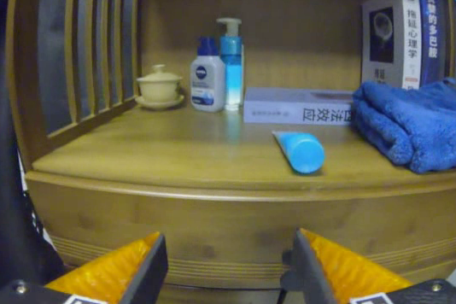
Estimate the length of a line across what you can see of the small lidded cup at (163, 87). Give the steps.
Actual span ~ 7.5 cm
Endpoints: (138, 87), (181, 87)
Span in the image = 181 - 138 = 43 px
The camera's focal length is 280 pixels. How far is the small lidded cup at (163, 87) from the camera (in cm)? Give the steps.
Distance = focal length * actual span / span in the image = 280 * 7.5 / 43 = 48.8 cm
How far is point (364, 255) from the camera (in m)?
0.229
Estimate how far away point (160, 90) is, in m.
0.458
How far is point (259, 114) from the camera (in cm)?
39.9
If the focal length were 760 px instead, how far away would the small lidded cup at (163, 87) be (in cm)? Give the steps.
Distance = focal length * actual span / span in the image = 760 * 7.5 / 43 = 132.6 cm
